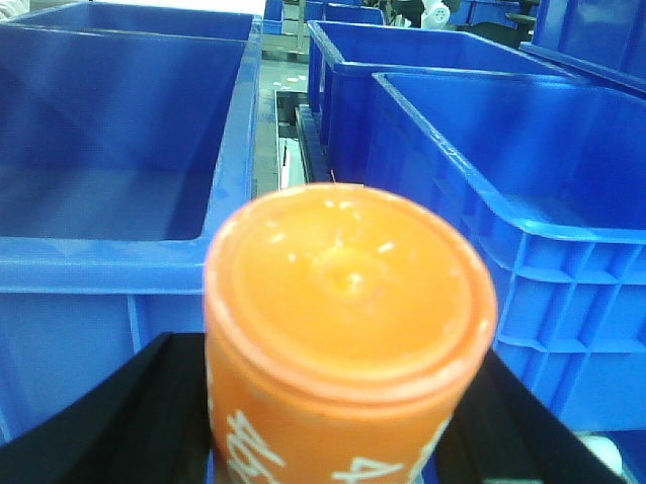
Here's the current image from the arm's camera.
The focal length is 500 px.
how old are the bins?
Can't tell from a photo.

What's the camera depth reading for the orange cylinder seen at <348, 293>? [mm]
79 mm.

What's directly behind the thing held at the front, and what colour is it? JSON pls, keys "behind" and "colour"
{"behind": "plastic bins", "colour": "blue"}

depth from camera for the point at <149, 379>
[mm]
88 mm.

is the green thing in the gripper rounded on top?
It's rounded on top, but it's orange, not green.

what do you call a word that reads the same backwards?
It's called a palindrome, like "level".

